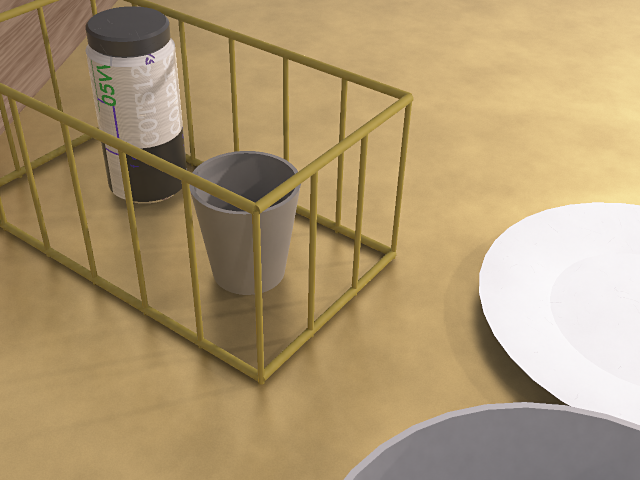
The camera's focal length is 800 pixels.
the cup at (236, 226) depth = 51.6 centimetres
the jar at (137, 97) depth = 58.3 centimetres
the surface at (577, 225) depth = 61.9 centimetres
